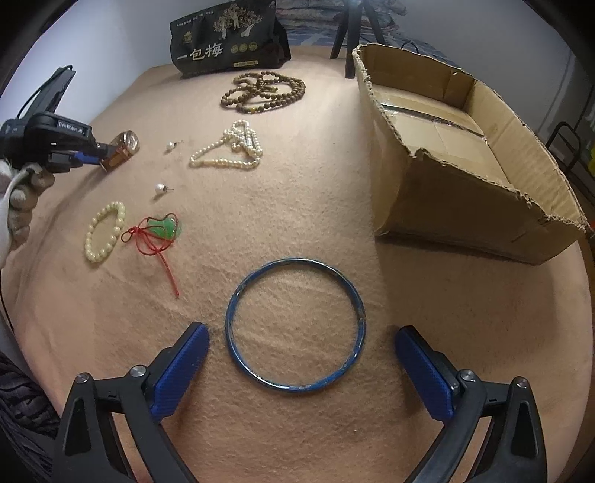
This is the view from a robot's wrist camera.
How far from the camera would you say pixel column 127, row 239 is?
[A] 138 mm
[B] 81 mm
A
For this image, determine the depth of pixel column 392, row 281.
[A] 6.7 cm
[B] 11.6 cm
B
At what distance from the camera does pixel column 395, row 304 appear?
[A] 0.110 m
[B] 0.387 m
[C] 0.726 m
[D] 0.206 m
A
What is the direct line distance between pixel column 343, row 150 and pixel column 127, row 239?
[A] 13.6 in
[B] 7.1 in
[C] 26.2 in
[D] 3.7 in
B
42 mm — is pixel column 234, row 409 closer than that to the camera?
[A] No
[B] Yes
A
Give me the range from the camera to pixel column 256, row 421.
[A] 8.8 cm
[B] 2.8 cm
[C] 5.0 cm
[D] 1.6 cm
A
